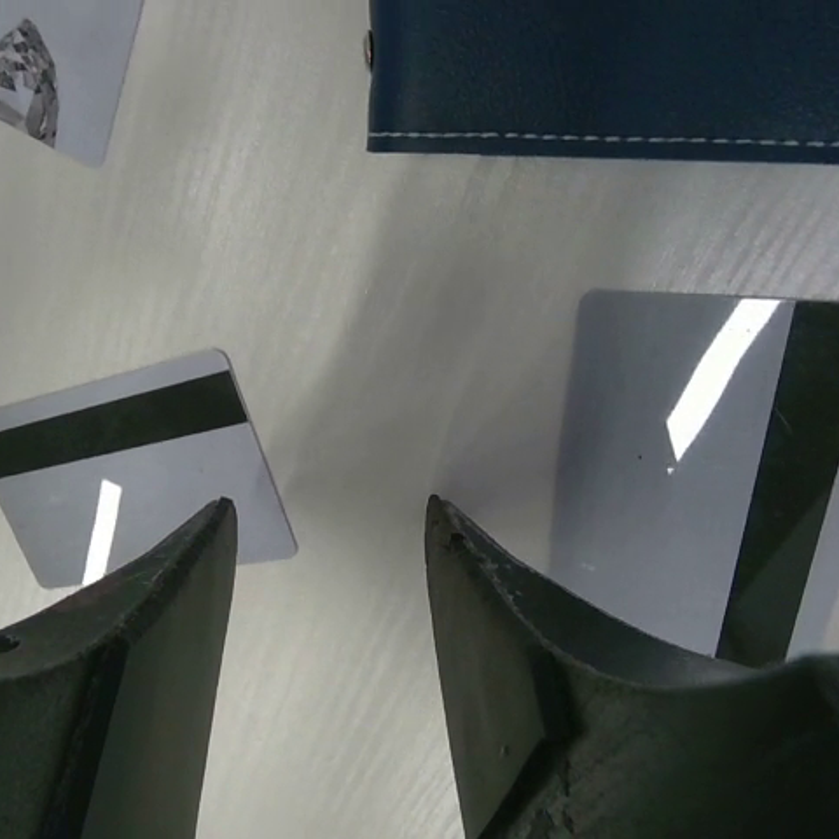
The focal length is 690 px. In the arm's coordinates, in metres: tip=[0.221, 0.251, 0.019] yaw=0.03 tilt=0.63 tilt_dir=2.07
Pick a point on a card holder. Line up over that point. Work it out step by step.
Card holder: pixel (707, 79)
Going straight down, the gripper lands at: (342, 502)
Gap right in the image ≈ 0.060 m
Gap up in the image ≈ 0.083 m
Image right, in the arm's axes = (cos(yaw), sin(yaw)) = (cos(0.03), sin(0.03)) = (1.000, 0.030)
Image up, in the arm's axes = (-sin(yaw), cos(yaw)) = (-0.030, 1.000)
Move = gap right × image right + gap up × image up = 0.060 × (1.000, 0.030) + 0.083 × (-0.030, 1.000) = (0.058, 0.085) m
New position = tip + move = (0.221, 0.251) + (0.058, 0.085) = (0.279, 0.336) m
Length of the move = √(0.058² + 0.085²) = 0.103 m
Lined up already (within 0.02 m)? 0.103 ≥ 0.02, so no
